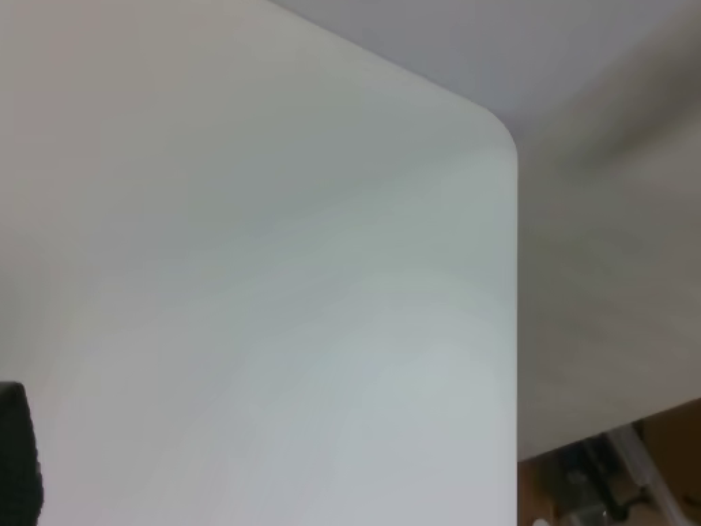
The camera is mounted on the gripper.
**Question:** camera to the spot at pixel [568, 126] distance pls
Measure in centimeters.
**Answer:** 53.7 centimeters.

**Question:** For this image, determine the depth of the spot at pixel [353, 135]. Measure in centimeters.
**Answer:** 44.5 centimeters.

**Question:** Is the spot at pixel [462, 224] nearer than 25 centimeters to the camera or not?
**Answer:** No.

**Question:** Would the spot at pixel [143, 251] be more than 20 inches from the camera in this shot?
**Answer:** No.

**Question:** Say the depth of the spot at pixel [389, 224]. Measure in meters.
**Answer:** 0.423 meters.

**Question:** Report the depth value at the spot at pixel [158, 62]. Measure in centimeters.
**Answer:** 40.3 centimeters.

